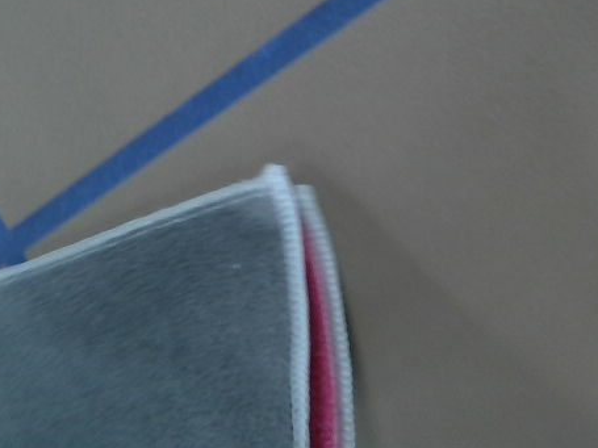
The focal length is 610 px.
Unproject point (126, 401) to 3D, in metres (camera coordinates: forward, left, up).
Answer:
(0.211, 0.060, -0.062)

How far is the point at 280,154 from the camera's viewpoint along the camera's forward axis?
0.197 meters

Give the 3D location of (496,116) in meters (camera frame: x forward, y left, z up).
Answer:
(0.182, -0.058, 0.032)

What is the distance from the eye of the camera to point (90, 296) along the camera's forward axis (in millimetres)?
213

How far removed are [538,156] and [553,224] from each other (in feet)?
0.067

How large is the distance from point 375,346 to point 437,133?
2.82 inches

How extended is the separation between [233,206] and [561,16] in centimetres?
11.2

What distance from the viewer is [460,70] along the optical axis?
181 millimetres

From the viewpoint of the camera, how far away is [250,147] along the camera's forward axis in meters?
0.199

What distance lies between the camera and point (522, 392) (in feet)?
0.644

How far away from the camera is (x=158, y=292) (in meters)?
0.204

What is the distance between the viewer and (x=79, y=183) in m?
0.214

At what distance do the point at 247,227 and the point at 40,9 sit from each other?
0.108 m

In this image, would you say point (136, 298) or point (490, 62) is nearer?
point (490, 62)

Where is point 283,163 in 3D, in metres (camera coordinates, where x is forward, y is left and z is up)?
(0.198, 0.005, 0.020)

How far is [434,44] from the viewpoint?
18.1cm

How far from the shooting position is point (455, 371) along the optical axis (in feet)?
0.655

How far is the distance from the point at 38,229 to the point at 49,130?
0.038 meters

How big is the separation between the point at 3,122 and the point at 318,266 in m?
0.129

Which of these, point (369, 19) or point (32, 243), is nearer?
point (369, 19)

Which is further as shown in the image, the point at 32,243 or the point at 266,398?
the point at 32,243
